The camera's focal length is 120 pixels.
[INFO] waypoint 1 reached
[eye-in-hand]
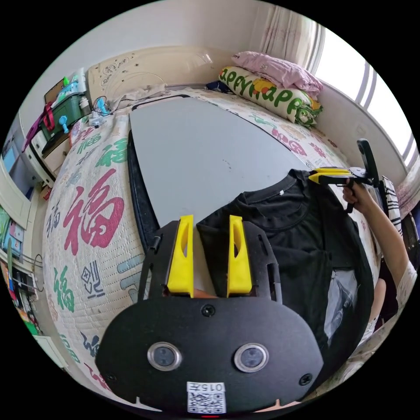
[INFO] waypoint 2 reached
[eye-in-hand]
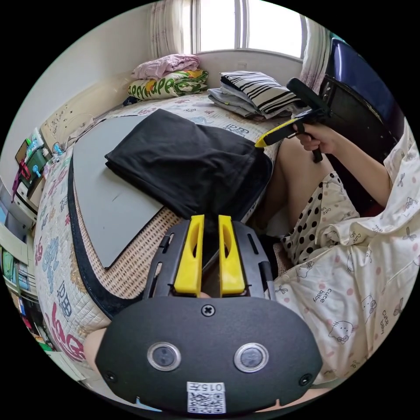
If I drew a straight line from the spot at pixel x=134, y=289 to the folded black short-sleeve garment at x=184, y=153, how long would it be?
About 342 mm
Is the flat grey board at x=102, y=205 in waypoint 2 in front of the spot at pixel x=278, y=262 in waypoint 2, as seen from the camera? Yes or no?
Yes
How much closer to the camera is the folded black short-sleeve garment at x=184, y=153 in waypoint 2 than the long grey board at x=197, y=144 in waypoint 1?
80 mm
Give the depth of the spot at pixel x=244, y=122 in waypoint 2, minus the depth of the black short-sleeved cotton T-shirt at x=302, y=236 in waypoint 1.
265 mm
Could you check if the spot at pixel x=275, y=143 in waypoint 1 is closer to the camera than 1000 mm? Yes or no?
Yes
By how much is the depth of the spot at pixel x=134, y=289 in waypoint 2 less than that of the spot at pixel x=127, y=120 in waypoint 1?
351 mm
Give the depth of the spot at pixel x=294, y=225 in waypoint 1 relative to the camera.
About 261 mm
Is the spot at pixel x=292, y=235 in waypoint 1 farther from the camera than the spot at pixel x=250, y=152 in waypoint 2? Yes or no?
No
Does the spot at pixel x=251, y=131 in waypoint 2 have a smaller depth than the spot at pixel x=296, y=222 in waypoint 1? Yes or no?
No
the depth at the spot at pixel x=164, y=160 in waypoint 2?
About 283 mm
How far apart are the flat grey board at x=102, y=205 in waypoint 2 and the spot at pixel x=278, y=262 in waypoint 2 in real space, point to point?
About 611 mm
